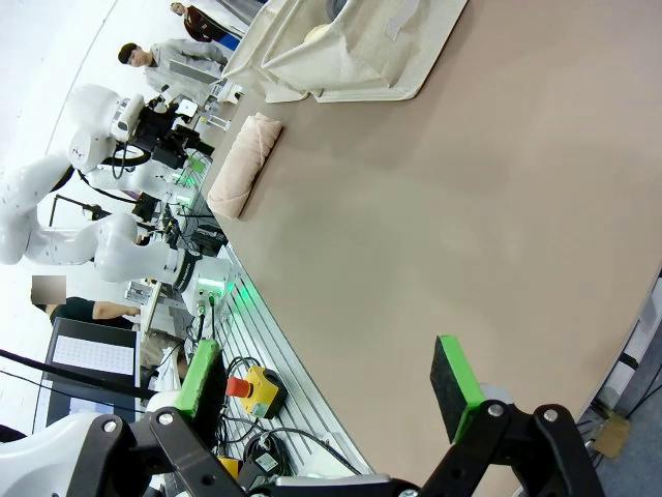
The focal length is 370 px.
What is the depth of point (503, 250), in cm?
25.5
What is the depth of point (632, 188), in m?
0.182
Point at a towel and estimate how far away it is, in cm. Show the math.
Location: (229, 194)
Edges: (219, 213), (266, 117)
Span in pixels = sqrt((266 - 219)**2 + (213 - 117)**2) = 107 px
Physical span ~ 21.3 cm
Distance = focal length * physical span / span in pixels = 370 * 21.3 / 107 = 73.7 cm
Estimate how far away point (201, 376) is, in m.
0.112
